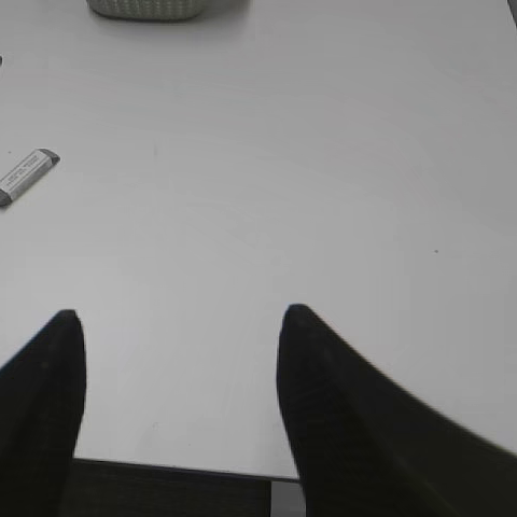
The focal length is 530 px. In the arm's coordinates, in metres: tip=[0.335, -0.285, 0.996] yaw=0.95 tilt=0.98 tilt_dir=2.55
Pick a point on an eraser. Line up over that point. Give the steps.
Eraser: pixel (41, 161)
Going straight down, the gripper lands at: (199, 482)
Gap right in the image ~ -0.115 m
Gap up in the image ~ 0.228 m
Image right, in the arm's axes = (cos(yaw), sin(yaw)) = (cos(0.95), sin(0.95)) = (0.582, 0.813)
Image up, in the arm's axes = (-sin(yaw), cos(yaw)) = (-0.813, 0.582)
Move = gap right * image right + gap up * image up = -0.115 * (0.582, 0.813) + 0.228 * (-0.813, 0.582) = (-0.252, 0.039) m
New position = tip + move = (0.335, -0.285) + (-0.252, 0.039) = (0.083, -0.246) m
Distance to move = sqrt((-0.252)**2 + 0.039**2) = 0.255 m
Lined up before the move (within 0.02 m)? 0.255 >= 0.02, so no
